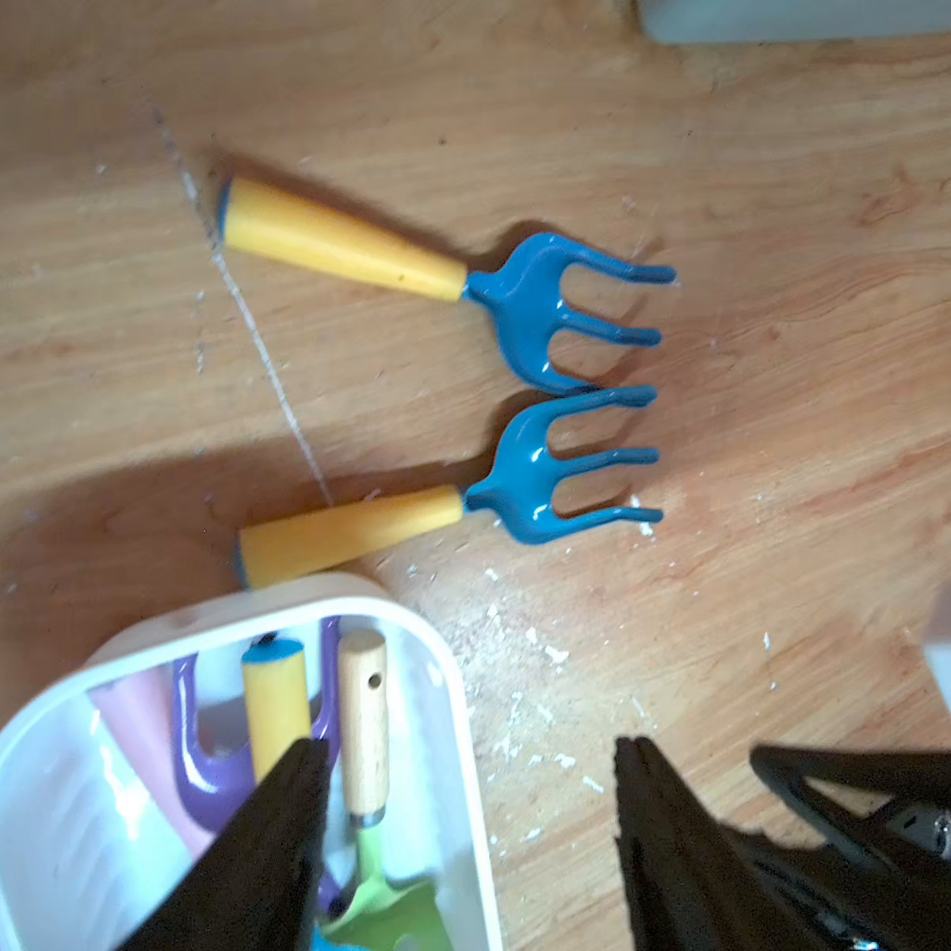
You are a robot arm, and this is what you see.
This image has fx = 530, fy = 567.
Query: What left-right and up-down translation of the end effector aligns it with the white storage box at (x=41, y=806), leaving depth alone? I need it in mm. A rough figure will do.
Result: left by 153, down by 104
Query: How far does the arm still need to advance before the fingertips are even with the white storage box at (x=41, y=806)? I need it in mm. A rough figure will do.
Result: 57
